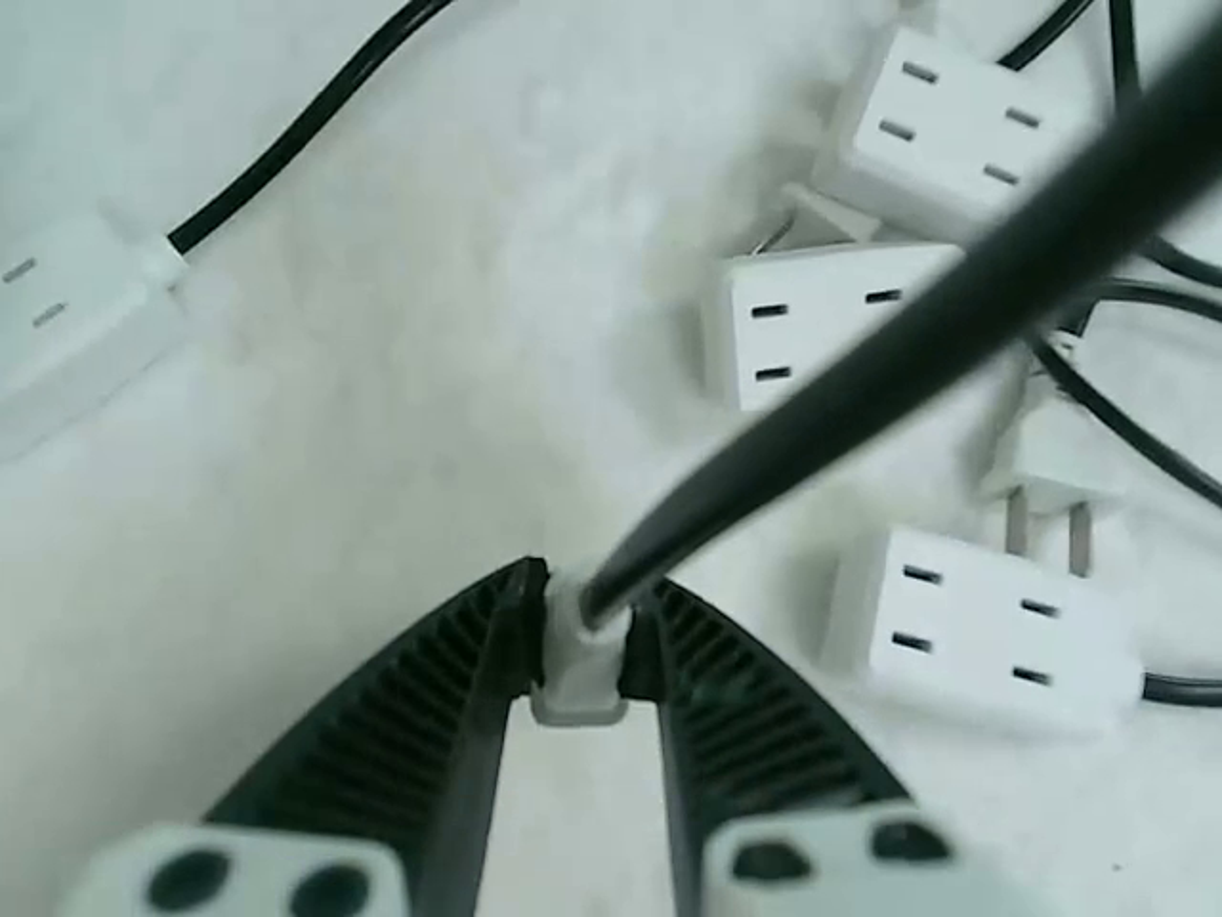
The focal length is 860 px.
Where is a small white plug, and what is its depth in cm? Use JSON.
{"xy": [944, 625], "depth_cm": 15.2}
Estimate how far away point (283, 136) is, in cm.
19.1
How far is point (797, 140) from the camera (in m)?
0.20
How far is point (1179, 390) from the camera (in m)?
0.19
